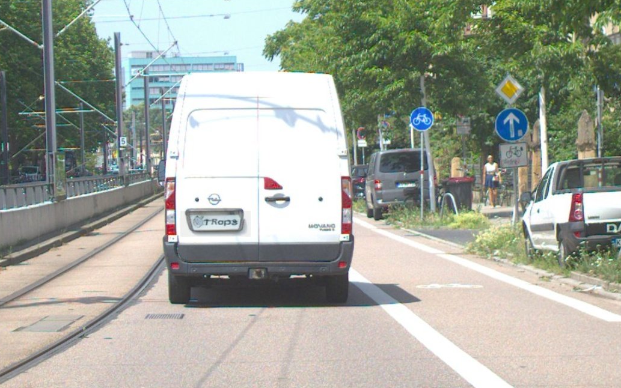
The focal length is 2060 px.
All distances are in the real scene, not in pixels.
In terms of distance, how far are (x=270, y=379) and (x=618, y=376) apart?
2.51 metres

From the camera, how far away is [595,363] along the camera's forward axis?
627 inches

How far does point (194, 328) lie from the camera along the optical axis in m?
19.5

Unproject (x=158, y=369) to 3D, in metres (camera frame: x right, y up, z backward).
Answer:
(-1.14, -1.31, -15.45)

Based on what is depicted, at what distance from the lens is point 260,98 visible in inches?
840

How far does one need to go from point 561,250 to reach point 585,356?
13284 mm

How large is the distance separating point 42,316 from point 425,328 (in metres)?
4.31

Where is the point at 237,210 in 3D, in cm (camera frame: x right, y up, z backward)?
(-75, -17, -2126)

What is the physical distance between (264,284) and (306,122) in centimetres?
174

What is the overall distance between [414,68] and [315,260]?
34408 millimetres

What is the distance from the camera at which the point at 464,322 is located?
67.1 feet

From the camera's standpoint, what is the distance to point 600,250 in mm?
27251

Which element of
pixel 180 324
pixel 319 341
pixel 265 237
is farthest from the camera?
pixel 265 237

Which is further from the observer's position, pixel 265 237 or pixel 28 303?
pixel 28 303

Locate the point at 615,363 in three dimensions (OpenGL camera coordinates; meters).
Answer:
(2.35, -1.30, -15.94)

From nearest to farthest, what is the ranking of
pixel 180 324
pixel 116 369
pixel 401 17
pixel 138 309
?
pixel 116 369 < pixel 180 324 < pixel 138 309 < pixel 401 17

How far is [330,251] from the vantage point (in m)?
21.3

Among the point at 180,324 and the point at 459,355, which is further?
the point at 180,324

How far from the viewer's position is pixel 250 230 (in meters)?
21.4

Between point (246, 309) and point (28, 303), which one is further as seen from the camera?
point (28, 303)

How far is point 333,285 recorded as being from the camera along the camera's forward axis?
22102 mm

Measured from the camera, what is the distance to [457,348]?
17354 mm

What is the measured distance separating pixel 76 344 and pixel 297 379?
12.3 ft
